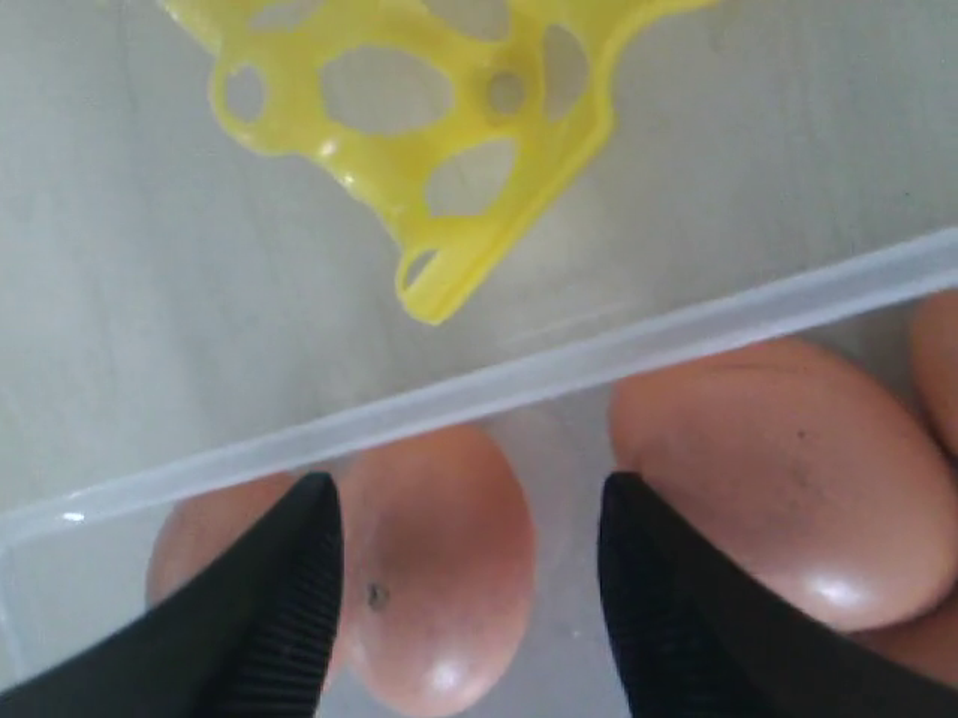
[request] What horizontal-and-vertical displacement aligns the gripper with the brown egg located at 803,470, in mm? Format: JSON Count left and up as positive.
[reply] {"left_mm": -48, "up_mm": 15}
[request] Camera-to-brown egg located at 803,470 range, in mm? Format: JSON
[reply] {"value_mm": 108}
